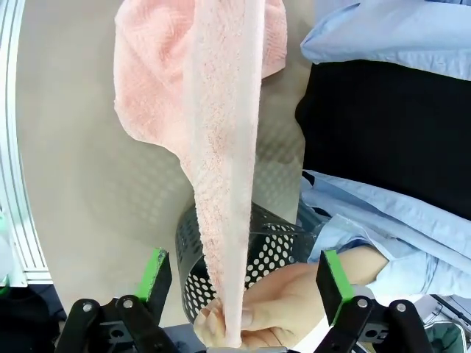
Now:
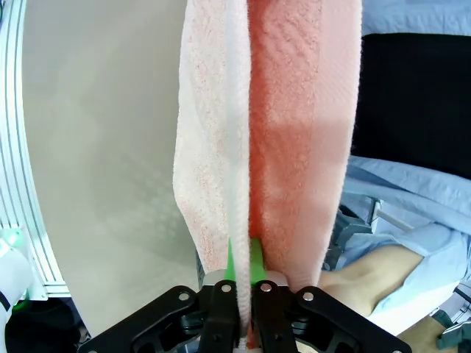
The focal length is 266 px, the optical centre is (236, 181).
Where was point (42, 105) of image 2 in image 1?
[35, 90]
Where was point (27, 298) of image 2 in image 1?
[7, 284]
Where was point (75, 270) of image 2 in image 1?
[57, 254]
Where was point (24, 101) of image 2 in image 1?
[18, 85]
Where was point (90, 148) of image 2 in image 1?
[79, 135]
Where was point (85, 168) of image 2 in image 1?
[74, 153]
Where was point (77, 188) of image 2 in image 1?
[64, 173]
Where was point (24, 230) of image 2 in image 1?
[7, 215]
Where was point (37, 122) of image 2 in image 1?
[29, 106]
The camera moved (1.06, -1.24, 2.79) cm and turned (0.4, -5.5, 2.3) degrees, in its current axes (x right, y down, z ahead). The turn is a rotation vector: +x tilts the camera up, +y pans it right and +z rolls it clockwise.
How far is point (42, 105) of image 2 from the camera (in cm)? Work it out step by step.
In image 1: (35, 90)
Lens distortion: too large to triangulate
Depth by eye ≈ 36.0 cm
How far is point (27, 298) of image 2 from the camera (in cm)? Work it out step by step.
In image 1: (7, 284)
Lens distortion: too large to triangulate
Depth by eye ≈ 53.8 cm
